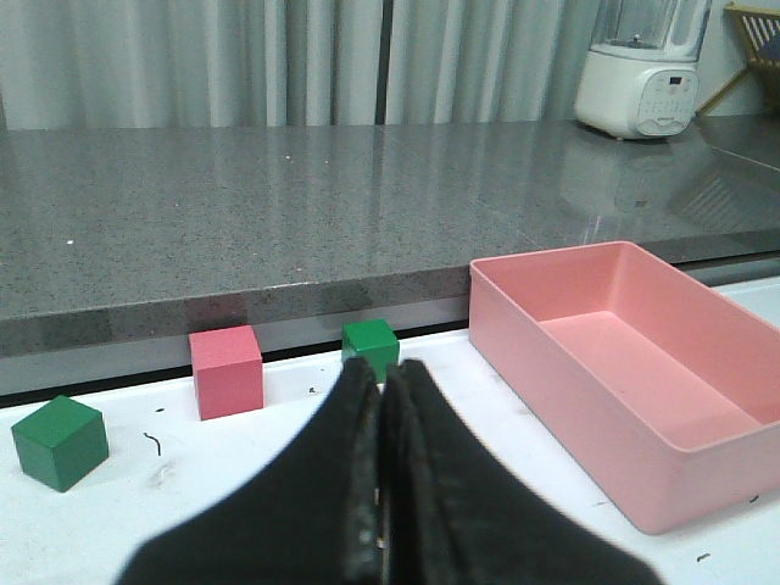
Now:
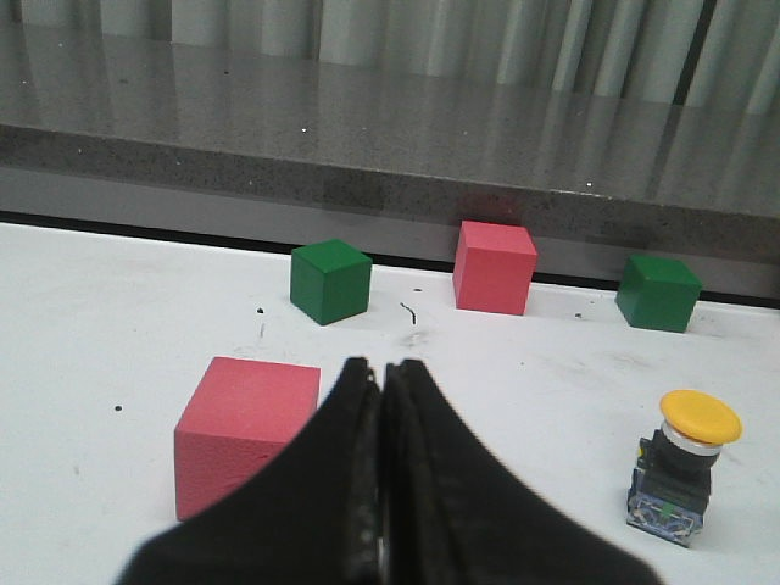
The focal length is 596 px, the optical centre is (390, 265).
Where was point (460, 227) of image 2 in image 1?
[188, 339]
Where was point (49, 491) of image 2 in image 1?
out of view
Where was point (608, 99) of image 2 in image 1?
[319, 130]
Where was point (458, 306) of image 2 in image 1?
[202, 418]
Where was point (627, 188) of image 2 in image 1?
[332, 264]
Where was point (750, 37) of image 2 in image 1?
[425, 60]
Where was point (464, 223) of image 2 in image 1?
[192, 336]
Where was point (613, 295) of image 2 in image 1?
[339, 355]
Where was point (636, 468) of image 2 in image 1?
hidden
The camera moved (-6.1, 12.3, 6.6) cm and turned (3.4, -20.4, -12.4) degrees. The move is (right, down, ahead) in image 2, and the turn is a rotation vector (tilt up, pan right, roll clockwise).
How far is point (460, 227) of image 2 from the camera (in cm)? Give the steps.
Match in image 1: (188, 339)
Lens distortion: small
Without the rotation = (188, 339) rotated by (-3.4, 20.4, 12.4) degrees = (391, 349)
Shift in y = 349 − 227 = 122 px
Pixels from centre = 349 − 265 = 84 px
Depth = (focal length × move down − pixels from centre × move ahead) / shift = (596 × 12.3 − 84 × 6.6) / 122 = (7330.8 − 554.4) / 122 = 6776.4 / 122 = 55.5 cm
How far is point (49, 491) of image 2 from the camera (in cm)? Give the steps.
Match in image 1: out of view, so can't triangulate
Estimated depth ≈ 30.5 cm
